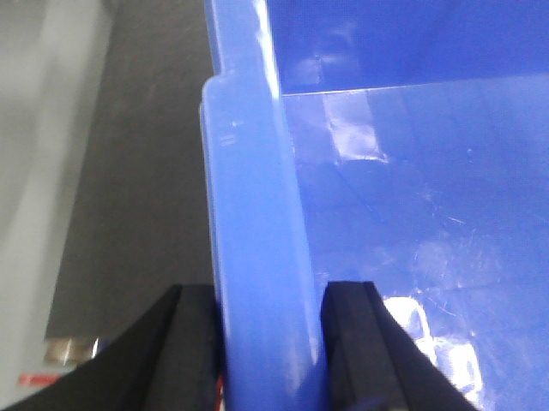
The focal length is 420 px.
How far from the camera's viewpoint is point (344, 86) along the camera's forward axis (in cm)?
31.4

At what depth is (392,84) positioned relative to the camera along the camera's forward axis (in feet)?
1.05

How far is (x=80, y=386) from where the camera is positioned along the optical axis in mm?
67

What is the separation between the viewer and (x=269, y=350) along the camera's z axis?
8.9cm

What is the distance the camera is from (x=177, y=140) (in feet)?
1.81

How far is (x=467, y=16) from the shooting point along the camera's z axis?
25.9cm

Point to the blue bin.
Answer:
[258,257]

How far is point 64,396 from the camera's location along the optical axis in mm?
64

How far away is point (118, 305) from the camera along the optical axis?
1.492ft

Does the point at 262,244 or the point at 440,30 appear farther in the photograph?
the point at 440,30

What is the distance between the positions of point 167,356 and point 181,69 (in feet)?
1.84

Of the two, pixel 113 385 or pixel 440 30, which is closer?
pixel 113 385

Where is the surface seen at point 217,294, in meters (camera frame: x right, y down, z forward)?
(-0.011, 0.024, 0.096)

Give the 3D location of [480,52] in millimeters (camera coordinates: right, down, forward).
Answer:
(149, -93, 294)

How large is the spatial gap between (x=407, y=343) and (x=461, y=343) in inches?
8.56

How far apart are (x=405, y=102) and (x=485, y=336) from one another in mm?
168

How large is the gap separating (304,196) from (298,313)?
19.7cm

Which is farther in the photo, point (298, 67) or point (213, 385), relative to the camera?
point (298, 67)
